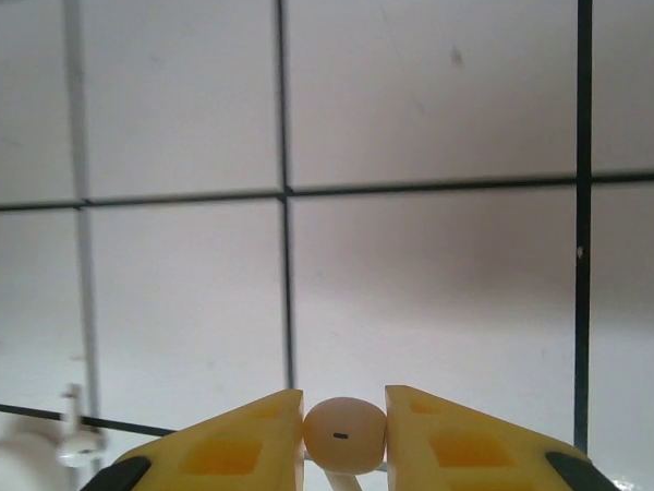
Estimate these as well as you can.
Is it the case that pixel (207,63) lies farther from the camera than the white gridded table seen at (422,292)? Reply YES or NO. YES
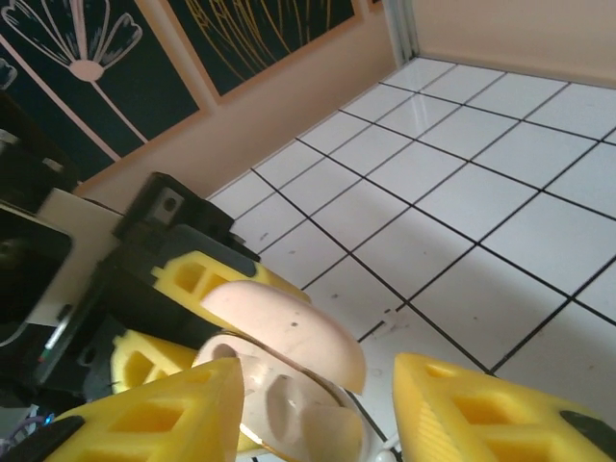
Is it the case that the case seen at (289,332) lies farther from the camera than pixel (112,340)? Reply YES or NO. NO
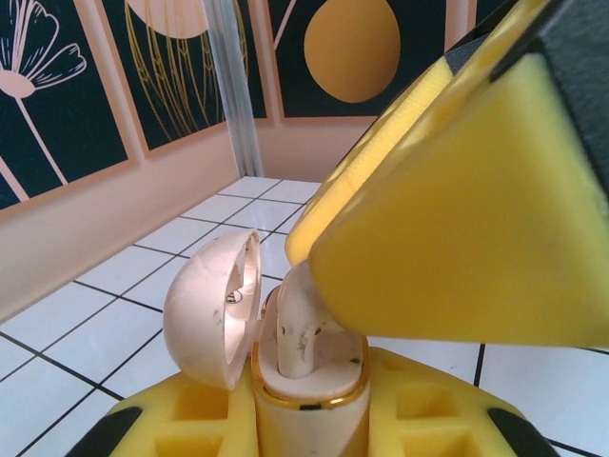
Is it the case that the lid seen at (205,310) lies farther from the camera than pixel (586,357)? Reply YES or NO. NO
